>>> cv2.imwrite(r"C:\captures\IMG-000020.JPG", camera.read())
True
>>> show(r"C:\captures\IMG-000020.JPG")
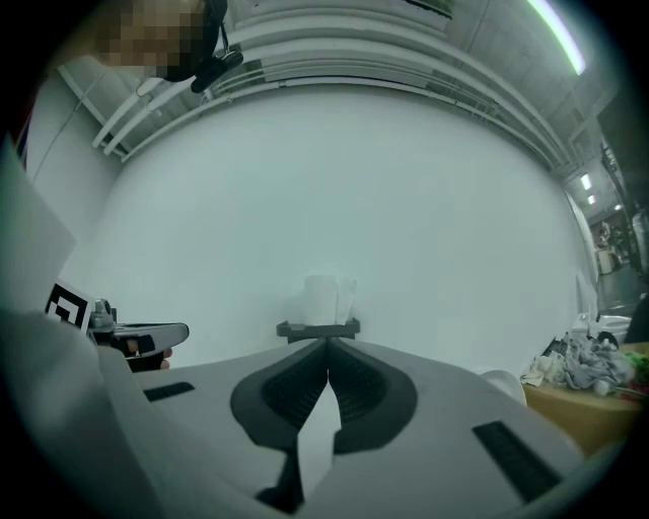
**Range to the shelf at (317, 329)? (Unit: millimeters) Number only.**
283

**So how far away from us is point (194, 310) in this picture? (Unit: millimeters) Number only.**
374

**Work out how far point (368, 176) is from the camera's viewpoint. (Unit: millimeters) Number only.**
490

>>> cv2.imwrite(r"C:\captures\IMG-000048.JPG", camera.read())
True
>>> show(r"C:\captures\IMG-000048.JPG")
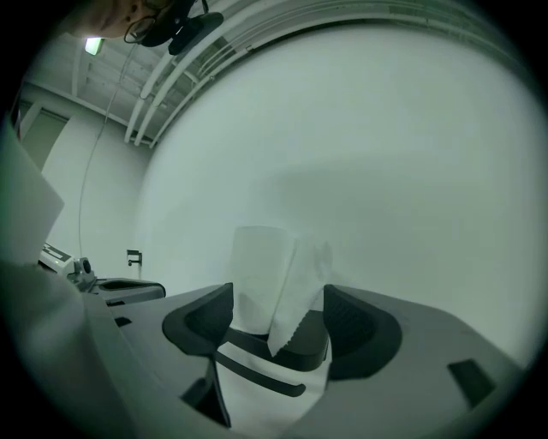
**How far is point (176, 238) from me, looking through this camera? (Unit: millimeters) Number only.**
363

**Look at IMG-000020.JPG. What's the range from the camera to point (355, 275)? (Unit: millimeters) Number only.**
401

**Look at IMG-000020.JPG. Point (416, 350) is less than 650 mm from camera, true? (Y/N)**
Y

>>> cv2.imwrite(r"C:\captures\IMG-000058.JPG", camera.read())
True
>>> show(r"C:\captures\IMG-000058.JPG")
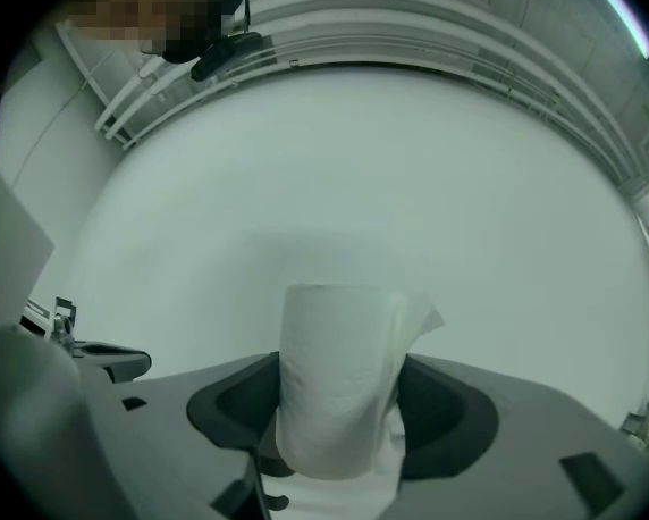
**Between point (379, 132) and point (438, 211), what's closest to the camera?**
point (438, 211)

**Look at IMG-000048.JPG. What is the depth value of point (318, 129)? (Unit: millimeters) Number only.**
203

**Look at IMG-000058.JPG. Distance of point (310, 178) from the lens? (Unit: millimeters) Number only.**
296

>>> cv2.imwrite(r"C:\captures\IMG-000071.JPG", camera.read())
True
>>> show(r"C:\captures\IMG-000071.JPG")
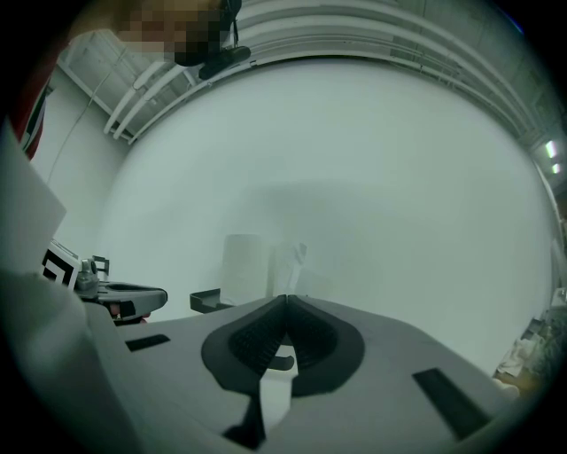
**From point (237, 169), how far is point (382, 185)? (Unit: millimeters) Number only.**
340

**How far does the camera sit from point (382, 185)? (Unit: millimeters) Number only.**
236

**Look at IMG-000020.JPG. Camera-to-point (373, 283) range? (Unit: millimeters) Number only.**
395

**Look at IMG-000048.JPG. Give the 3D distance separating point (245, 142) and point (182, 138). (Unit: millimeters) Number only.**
598

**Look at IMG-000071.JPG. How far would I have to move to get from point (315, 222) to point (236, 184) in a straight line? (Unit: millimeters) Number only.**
205

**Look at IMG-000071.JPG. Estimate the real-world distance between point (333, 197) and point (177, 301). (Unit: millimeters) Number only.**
441

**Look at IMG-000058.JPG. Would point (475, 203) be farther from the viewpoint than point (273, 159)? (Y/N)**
N

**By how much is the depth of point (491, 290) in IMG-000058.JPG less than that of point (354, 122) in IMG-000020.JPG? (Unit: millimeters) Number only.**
424

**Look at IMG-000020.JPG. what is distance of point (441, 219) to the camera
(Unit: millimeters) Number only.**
449

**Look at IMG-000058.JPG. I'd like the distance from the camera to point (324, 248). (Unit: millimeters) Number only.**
238

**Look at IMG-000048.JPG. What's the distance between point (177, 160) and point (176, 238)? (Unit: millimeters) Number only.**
396

